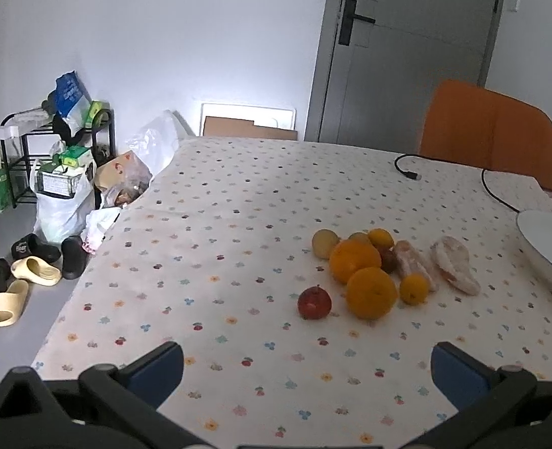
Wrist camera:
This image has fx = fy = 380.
Question: Camera distance of point (x=335, y=254)?
a. 0.7 ft b. 1.0 ft c. 1.5 ft d. 2.2 ft
Answer: b

Question: Depth estimate for point (x=152, y=30), please.
a. 5.1 ft b. 9.2 ft
Answer: a

Question: depth from camera for point (x=82, y=175)
a. 39.6 ft b. 9.7 ft c. 4.8 ft d. 19.6 ft
Answer: c

Question: Let me know the depth of point (x=54, y=137).
a. 5.6 ft b. 9.9 ft
Answer: a

Question: Point (x=66, y=201) is how far from the camera?
a. 49.2 ft b. 22.7 ft c. 4.8 ft d. 10.5 ft
Answer: c

Question: Which is closer: point (x=280, y=377), point (x=79, y=182)?
a. point (x=280, y=377) b. point (x=79, y=182)
Answer: a

Question: Say how far point (x=152, y=30) is from point (x=54, y=137).
a. 2.4 ft b. 1.3 ft c. 8.2 ft d. 4.5 ft
Answer: a

